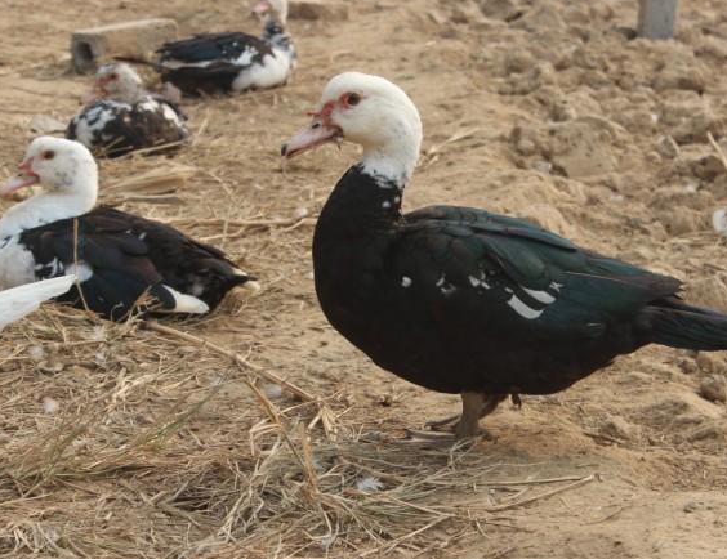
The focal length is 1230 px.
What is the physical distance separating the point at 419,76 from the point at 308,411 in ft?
15.5

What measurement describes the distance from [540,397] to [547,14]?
603 centimetres

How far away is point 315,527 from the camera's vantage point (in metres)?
3.56

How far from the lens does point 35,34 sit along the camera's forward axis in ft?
33.4

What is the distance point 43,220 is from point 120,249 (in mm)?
550

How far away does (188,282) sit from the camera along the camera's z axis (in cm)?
513

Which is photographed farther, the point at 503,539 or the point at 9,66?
the point at 9,66

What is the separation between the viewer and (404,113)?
4004 millimetres

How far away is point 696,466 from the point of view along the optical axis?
13.4 ft

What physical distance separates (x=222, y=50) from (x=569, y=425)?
509 cm

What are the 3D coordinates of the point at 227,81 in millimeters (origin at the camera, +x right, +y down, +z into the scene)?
(-960, -1396, 8659)

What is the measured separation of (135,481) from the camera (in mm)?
3784

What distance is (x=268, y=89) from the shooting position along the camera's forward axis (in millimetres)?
8754

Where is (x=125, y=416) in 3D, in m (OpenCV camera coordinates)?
(-0.83, 0.48, 4.28)

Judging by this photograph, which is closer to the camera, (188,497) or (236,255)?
(188,497)

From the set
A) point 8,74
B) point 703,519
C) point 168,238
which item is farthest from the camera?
point 8,74

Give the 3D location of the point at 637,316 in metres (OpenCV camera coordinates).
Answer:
(0.87, 0.12, 3.92)

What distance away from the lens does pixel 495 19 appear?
10.4 meters

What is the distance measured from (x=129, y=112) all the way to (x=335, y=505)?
4.21 meters

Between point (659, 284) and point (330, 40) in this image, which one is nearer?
point (659, 284)

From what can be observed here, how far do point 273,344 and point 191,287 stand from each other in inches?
17.4

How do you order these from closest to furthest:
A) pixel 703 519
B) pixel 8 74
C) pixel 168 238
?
pixel 703 519 < pixel 168 238 < pixel 8 74

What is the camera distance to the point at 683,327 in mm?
3871
